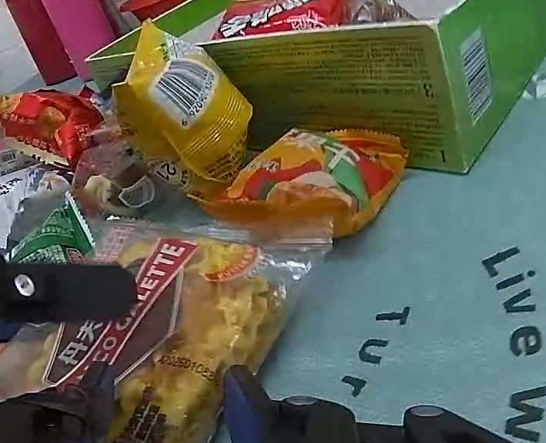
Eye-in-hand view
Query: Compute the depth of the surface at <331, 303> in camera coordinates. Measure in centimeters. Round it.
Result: About 20 centimeters
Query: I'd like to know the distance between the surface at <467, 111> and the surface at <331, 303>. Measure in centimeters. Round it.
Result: About 10 centimeters
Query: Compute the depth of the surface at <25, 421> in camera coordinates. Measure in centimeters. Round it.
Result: About 8 centimeters
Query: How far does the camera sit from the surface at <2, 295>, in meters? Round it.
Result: About 0.12 meters
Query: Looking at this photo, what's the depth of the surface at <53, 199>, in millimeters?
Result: About 310 millimeters
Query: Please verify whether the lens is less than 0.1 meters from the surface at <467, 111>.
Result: Nope
